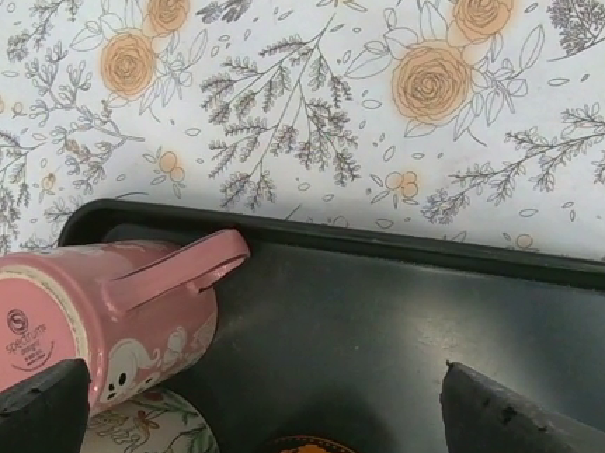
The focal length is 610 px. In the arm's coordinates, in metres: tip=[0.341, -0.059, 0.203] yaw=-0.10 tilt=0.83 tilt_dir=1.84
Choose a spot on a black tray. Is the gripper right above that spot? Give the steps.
Black tray: pixel (351, 306)
Spot straight below the gripper: (396, 292)
Offset right in the picture ≈ -0.025 m
Offset up in the picture ≈ -0.009 m
Picture right, in the arm's axes = (cos(yaw), sin(yaw)) = (cos(-0.10), sin(-0.10)) = (0.995, -0.100)
Picture up, in the arm's axes = (-sin(yaw), cos(yaw)) = (0.100, 0.995)
Move = offset right × picture right + offset up × picture up = -0.025 × (0.995, -0.100) + (-0.009) × (0.100, 0.995) = (-0.026, -0.006) m
New position = tip + move = (0.341, -0.059) + (-0.026, -0.006) = (0.315, -0.065) m
Length of the move = √((-0.026)² + (-0.006)²) = 0.027 m
Lined up (within 0.02 m)? 0.027 ≥ 0.02, so no
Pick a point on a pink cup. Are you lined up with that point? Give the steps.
Pink cup: pixel (107, 303)
Spot straight below the gripper: (396, 292)
Offset right in the picture ≈ -0.112 m
Offset up in the picture ≈ 0.001 m
Picture right, in the arm's axes = (cos(yaw), sin(yaw)) = (cos(-0.10), sin(-0.10)) = (0.995, -0.100)
Picture up, in the arm's axes = (-sin(yaw), cos(yaw)) = (0.100, 0.995)
Move = offset right × picture right + offset up × picture up = -0.112 × (0.995, -0.100) + 0.001 × (0.100, 0.995) = (-0.111, 0.012) m
New position = tip + move = (0.341, -0.059) + (-0.111, 0.012) = (0.230, -0.047) m
Length of the move = √((-0.111)² + 0.012²) = 0.112 m
Lined up (within 0.02 m)? 0.112 ≥ 0.02, so no
